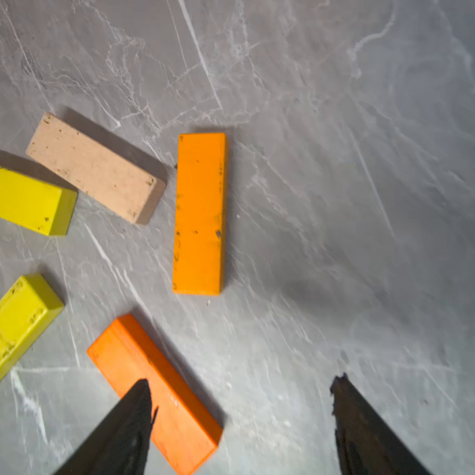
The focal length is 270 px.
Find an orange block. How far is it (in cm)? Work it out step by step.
Location: (128, 358)
Edges: (104, 331), (206, 459)
Size in pixels = sqrt((206 - 104)^2 + (459 - 331)^2) = 164 px
Physical size ≈ 9.0 cm
Depth = focal length * physical size / size in pixels = 270 * 9.0 / 164 = 14.8 cm
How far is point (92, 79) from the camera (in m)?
0.19
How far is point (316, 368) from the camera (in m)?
0.16
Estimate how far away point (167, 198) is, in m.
0.18
